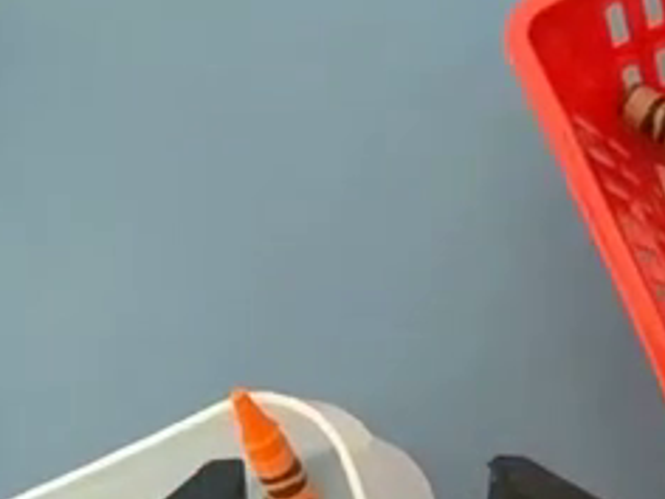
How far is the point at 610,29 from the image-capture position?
183 millimetres

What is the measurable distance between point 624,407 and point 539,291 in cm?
3.3

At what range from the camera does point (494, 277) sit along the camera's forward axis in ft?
0.735

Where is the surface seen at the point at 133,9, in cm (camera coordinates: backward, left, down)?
(-27.7, 5.9, -7.0)

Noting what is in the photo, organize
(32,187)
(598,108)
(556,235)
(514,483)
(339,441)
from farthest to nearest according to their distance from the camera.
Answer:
(32,187)
(556,235)
(598,108)
(339,441)
(514,483)

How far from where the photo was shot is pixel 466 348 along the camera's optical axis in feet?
0.734

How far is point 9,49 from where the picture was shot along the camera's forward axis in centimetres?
29.3

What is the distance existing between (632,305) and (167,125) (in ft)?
0.506

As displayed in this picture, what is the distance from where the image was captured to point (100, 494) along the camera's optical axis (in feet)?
0.650

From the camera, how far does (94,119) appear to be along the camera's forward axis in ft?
0.907

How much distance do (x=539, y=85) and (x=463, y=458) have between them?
0.095 m

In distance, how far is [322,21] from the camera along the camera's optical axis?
25.3 centimetres

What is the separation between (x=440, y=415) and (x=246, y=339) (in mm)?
57

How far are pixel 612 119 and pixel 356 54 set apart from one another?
0.241 feet

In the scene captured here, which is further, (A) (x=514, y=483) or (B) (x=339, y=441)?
(B) (x=339, y=441)

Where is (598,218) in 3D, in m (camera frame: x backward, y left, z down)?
(-0.160, -0.045, -0.005)

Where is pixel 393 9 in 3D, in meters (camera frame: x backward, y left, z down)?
(-0.246, -0.015, -0.061)

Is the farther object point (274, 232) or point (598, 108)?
point (274, 232)

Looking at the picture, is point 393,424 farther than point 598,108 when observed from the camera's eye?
Yes

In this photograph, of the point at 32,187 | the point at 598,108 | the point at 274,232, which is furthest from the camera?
the point at 32,187

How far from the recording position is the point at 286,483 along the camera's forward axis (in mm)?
170

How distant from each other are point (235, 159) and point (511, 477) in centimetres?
17.2

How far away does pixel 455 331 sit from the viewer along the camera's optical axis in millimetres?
225
